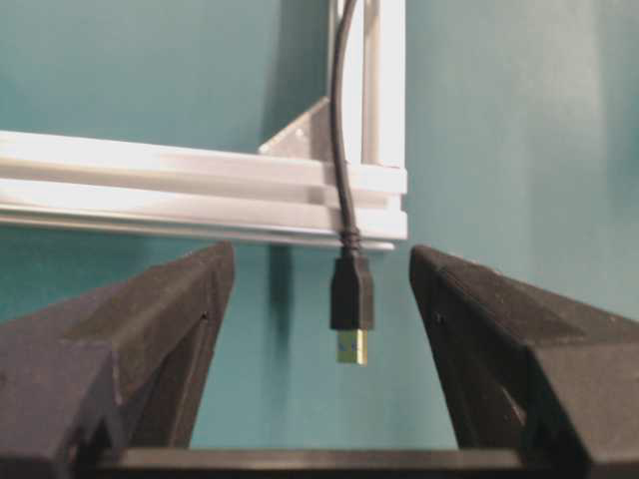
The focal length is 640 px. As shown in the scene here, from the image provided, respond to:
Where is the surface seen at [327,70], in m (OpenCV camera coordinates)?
(0.009, -0.076, 0.292)

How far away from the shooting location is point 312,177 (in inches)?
10.23

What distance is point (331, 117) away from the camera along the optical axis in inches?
10.51

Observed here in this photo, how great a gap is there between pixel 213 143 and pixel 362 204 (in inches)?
2.83

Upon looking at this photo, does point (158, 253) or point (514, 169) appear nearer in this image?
point (158, 253)

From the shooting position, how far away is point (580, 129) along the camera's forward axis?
12.27 inches

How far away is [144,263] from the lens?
264 millimetres

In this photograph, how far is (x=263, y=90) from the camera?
289mm

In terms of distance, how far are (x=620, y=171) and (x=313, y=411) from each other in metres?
0.190

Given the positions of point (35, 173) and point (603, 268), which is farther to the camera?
point (603, 268)

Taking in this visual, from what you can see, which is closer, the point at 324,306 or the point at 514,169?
the point at 324,306

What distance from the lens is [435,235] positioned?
28.7 cm

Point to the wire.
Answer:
(351, 294)

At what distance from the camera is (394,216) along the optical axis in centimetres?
26.1

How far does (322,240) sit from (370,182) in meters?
0.031

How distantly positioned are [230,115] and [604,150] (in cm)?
18.3

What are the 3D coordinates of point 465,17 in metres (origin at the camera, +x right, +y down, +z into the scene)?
(0.078, -0.108, 0.315)

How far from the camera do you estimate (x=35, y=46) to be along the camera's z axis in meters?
0.275
